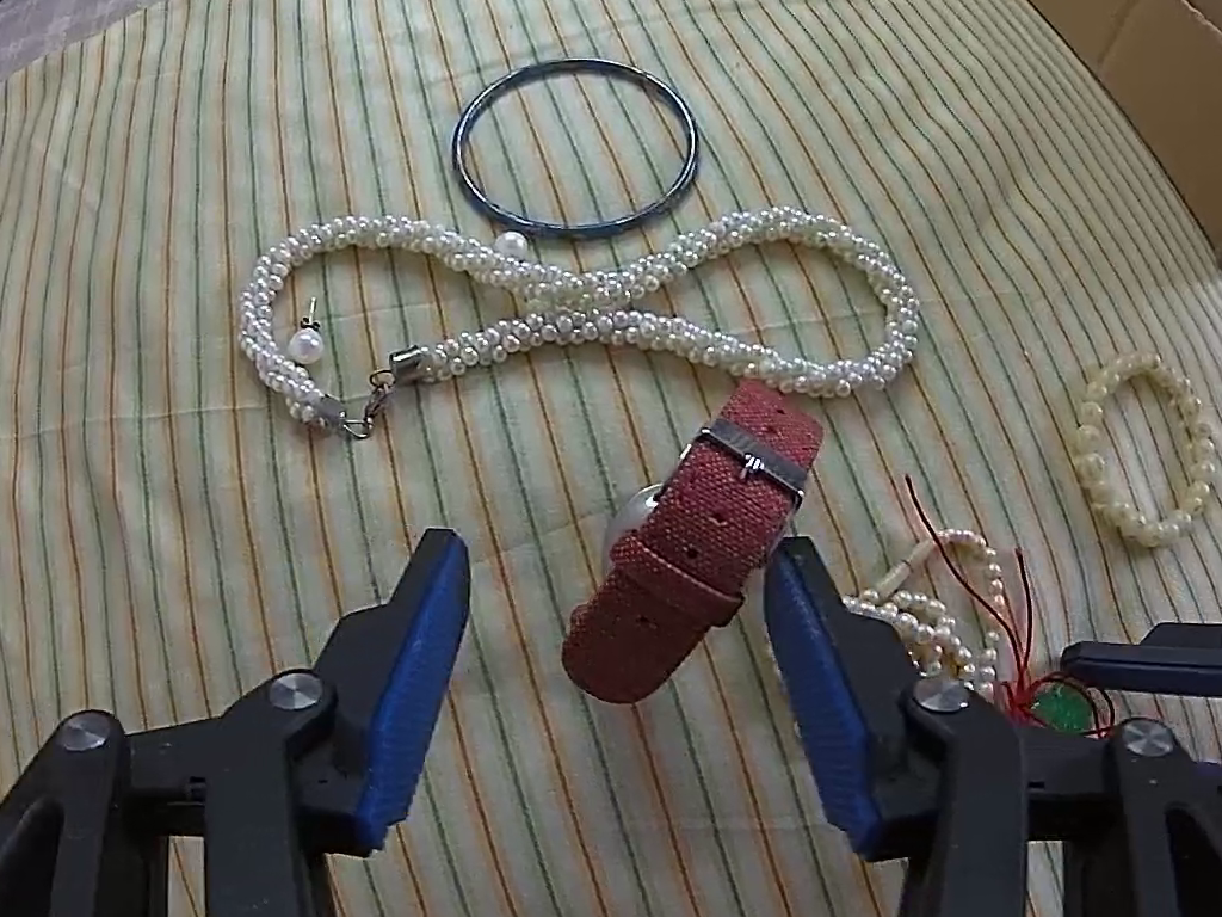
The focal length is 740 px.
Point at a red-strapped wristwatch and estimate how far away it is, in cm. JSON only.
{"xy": [682, 567], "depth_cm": 10.7}
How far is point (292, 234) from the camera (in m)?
0.181
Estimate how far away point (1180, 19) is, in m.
0.180
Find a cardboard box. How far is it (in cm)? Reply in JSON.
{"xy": [1192, 77], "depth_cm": 18.7}
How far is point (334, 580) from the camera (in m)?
0.149
